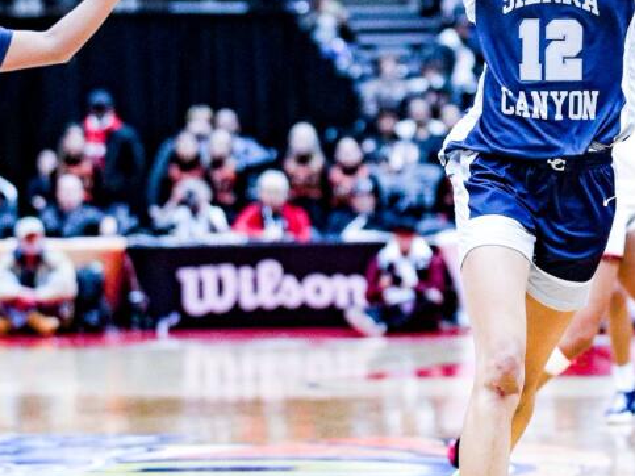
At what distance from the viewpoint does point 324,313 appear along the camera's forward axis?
17112mm

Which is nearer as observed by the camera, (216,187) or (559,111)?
(559,111)

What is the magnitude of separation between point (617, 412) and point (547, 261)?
4.51m

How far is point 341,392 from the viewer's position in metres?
11.9

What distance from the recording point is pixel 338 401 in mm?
11316

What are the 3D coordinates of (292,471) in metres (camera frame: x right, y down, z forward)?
(-0.10, 0.96, 8.55)

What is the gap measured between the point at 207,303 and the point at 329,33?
14.4ft

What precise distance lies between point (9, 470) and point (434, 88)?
11.2 metres

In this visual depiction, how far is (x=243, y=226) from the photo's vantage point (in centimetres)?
1784

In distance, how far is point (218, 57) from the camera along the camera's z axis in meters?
20.4

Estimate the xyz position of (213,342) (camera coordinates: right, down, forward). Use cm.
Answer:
(-81, 82, 1629)

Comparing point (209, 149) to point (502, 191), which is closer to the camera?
point (502, 191)

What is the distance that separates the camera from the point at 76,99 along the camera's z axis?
67.6ft

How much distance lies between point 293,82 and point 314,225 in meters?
2.89

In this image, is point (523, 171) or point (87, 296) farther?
point (87, 296)

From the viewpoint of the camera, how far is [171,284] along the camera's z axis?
57.3ft

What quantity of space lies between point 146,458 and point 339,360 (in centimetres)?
510

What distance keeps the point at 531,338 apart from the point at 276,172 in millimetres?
12234

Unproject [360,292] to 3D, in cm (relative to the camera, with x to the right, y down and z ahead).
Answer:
(36, 45, 1702)

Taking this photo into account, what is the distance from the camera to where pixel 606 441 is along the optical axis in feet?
30.2

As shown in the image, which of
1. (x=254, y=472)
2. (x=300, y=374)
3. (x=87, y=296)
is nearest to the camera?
(x=254, y=472)

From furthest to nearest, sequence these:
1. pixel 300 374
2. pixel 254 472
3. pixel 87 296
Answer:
pixel 87 296 > pixel 300 374 > pixel 254 472

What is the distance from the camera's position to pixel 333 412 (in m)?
10.8
